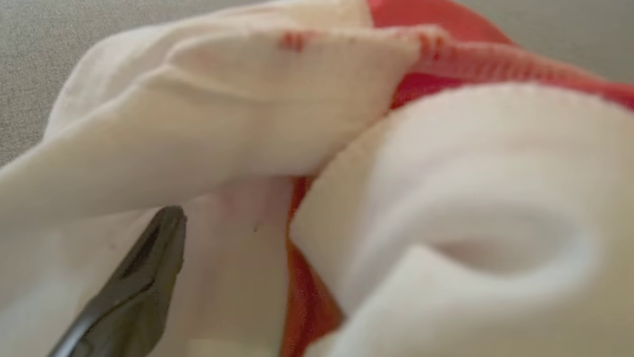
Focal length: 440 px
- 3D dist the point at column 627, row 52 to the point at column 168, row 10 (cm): 38.5
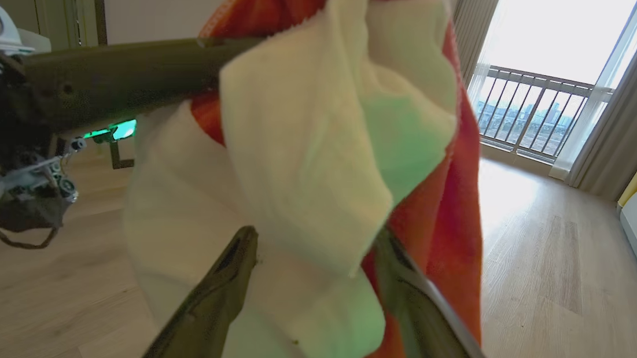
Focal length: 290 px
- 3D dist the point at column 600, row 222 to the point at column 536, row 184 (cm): 65.1
